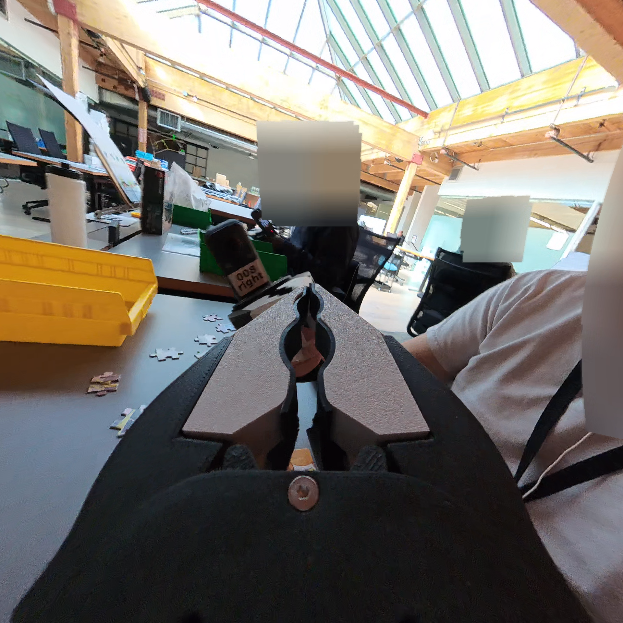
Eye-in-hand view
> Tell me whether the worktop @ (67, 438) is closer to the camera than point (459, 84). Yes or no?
yes
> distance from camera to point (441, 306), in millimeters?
around 1762 millimeters
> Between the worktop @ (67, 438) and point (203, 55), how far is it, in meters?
around 6.490 meters
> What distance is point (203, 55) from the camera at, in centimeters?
around 456.2 centimeters
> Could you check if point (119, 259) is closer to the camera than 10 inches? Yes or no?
no
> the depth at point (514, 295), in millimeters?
around 362 millimeters
